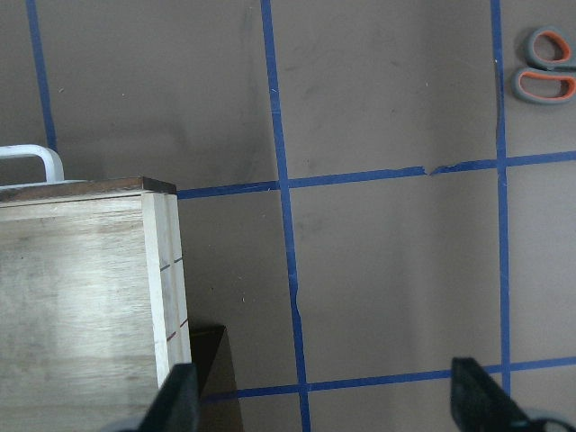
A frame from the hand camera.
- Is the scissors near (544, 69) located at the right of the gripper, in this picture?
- yes
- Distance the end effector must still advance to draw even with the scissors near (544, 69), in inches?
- approx. 11.8 inches
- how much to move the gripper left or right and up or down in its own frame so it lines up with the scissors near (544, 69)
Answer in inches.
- 10.0 inches right; 7.2 inches up
